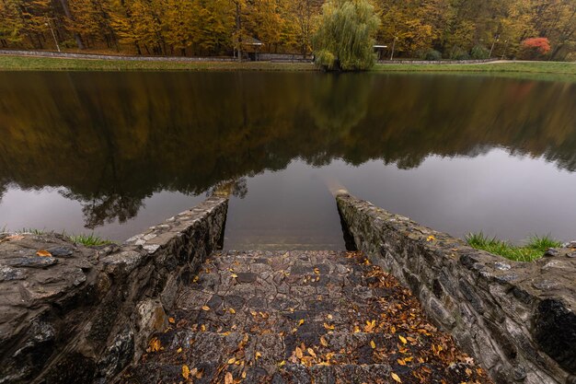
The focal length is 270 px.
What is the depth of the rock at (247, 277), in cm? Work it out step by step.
Endpoints: (236, 278), (257, 276)
Actual size ≈ 39.3 cm
Size in the image = √((257 - 236)² + (278 - 276)²) = 21 px
Depth = focal length × actual size / size in the image = 270 × 39.3 / 21 = 505.3 cm
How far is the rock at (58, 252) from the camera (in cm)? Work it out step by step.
Endpoints: (47, 251), (73, 251)
Actual size ≈ 26.1 cm
Size in the image = 73 - 47 = 26 px
Depth = focal length × actual size / size in the image = 270 × 26.1 / 26 = 271.0 cm
